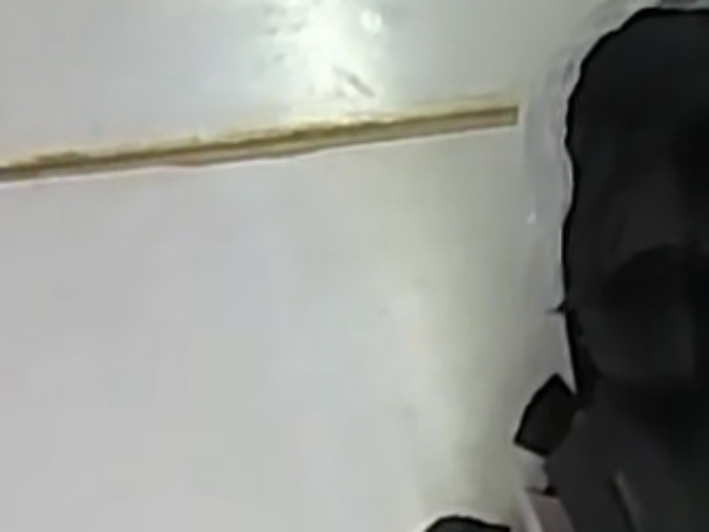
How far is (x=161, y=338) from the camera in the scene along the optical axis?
450 millimetres

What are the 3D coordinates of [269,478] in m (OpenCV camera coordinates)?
(-0.023, 0.057, 0.417)

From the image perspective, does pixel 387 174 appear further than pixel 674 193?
Yes

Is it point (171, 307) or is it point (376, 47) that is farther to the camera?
point (376, 47)

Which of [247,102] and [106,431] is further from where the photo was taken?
[247,102]

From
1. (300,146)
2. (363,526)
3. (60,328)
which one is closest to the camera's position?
(363,526)

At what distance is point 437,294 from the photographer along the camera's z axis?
0.460 metres

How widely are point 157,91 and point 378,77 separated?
2.95 inches

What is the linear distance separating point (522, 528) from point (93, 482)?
0.377 ft

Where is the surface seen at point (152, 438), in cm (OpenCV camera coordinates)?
(-5.5, 4.7, 42.5)

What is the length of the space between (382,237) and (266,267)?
0.121 ft

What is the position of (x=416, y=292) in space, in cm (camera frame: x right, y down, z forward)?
(1.9, 0.8, 46.1)

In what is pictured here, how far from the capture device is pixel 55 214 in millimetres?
482

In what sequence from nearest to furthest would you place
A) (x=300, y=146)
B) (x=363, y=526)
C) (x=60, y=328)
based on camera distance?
(x=363, y=526) < (x=60, y=328) < (x=300, y=146)

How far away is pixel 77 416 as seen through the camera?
0.427m

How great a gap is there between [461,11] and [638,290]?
0.677ft

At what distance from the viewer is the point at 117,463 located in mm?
419

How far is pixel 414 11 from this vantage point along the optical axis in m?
0.552

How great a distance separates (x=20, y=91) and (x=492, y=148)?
159mm

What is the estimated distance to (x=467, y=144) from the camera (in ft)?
1.646

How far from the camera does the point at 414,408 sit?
0.433 m

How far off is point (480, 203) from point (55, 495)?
0.157 m

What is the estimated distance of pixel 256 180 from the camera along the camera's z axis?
1.630ft
